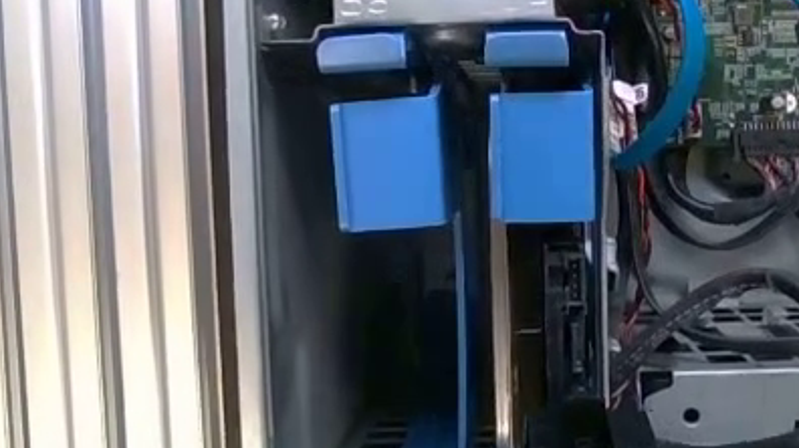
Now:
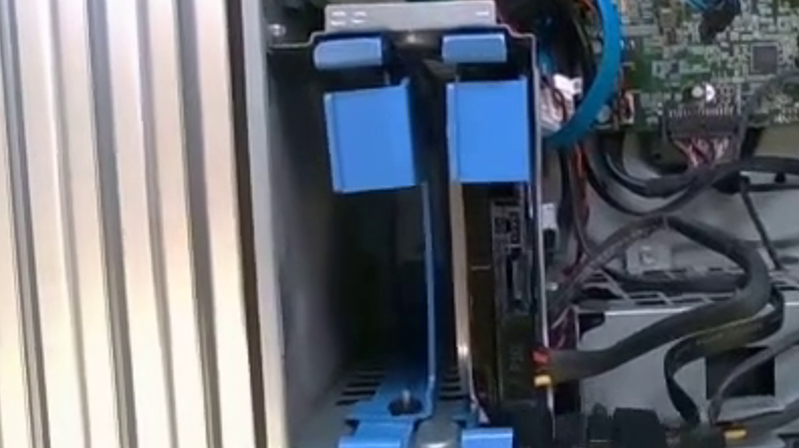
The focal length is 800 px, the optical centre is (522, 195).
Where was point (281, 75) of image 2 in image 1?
[278, 80]
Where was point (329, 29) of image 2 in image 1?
[339, 21]
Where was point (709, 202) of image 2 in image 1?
[786, 230]
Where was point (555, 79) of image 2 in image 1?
[615, 86]
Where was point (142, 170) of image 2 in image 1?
[138, 180]
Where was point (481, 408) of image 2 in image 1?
out of view
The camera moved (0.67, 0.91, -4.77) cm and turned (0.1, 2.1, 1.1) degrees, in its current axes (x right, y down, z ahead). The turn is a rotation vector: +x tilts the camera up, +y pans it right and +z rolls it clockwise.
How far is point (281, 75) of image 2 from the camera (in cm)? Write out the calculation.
Match in image 1: (278, 80)
Lens distortion: small
Corrected for the turn = (278, 80) rotated by (-0.1, -2.1, -1.1) degrees = (243, 85)
Disparity in x = 243 - 281 = -38 px
Pixels from centre = 243 - 522 = -279 px
Depth = (focal length * move right - pixels from centre * move ahead) / disparity = (800 * 0.67 - (-279) * (-4.77)) / (-38) = (536 - 1330.83) / (-38) = -794.83 / (-38) = 20.9 cm
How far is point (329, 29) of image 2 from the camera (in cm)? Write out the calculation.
Match in image 1: (339, 21)
Lens distortion: small
Corrected for the turn = (339, 21) rotated by (-0.1, -2.1, -1.1) degrees = (305, 25)
Disparity in x = 305 - 329 = -24 px
Pixels from centre = 305 - 522 = -217 px
Depth = (focal length * move right - pixels from centre * move ahead) / disparity = (800 * 0.67 - (-217) * (-4.77)) / (-24) = (536 - 1035.09) / (-24) = -499.09 / (-24) = 20.8 cm
